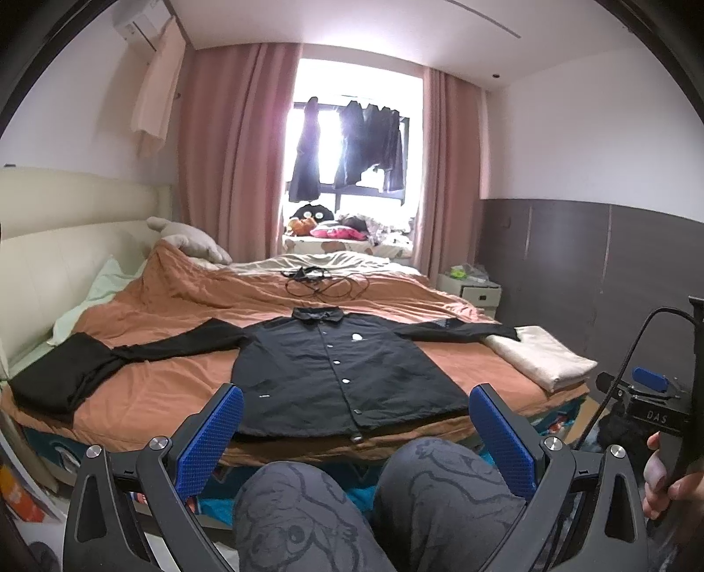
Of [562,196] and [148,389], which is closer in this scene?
[148,389]

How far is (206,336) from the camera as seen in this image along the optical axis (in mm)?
728

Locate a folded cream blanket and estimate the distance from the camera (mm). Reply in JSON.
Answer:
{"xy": [541, 359], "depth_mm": 658}

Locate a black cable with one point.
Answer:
[320, 284]

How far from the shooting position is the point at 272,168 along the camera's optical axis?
5.841 feet

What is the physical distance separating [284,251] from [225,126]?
1.139 metres

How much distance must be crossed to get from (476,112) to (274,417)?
2.856 m

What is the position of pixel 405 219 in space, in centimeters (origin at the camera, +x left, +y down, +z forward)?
(-53.4, -86.4, 256.6)

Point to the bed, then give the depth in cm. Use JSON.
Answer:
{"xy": [175, 387], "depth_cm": 49.2}

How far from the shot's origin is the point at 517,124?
5.334 ft

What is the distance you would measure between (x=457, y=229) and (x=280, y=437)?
7.451 feet

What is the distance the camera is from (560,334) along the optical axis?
1.424m

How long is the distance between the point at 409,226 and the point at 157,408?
2.478m

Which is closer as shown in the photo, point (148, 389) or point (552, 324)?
point (148, 389)

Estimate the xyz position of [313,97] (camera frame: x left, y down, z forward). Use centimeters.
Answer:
(36.2, -197.9, 199.5)

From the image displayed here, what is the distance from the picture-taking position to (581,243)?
1231mm

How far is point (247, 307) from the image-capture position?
3.525ft

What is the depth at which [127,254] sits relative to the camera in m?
1.099

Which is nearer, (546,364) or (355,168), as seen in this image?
(546,364)

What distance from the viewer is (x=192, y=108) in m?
1.412
